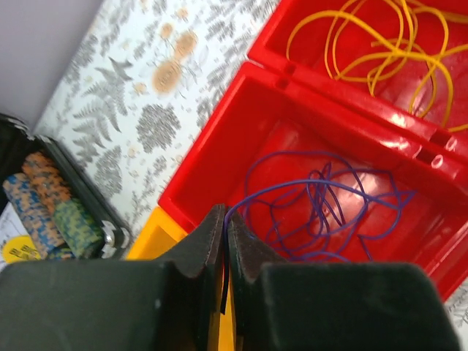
- Please estimate how far the glossy red bin @ [267, 113] lies ahead of the gripper tips along its pointing axis.
A: 3 centimeters B: 11 centimeters C: 7 centimeters D: 4 centimeters
- B
- left or right of the gripper, the glossy red bin @ [267, 113]?
A: right B: left
- A
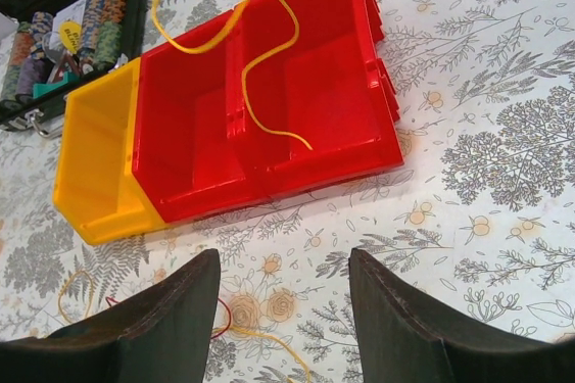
- Please estimate how far the glossy red bin @ [203, 160] lies ahead of the gripper tips along its pointing axis.
A: 17 centimeters B: 9 centimeters C: 25 centimeters D: 12 centimeters
- C
- left or right of the gripper, the yellow bin @ [99, 196]?
A: right B: left
- B
